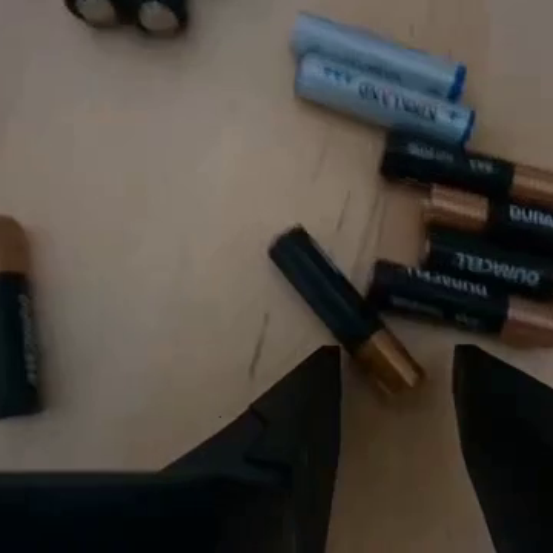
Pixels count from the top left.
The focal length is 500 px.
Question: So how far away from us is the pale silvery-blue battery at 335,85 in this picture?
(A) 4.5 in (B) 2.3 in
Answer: (A) 4.5 in

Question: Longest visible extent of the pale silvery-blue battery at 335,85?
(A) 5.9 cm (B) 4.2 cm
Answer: (B) 4.2 cm

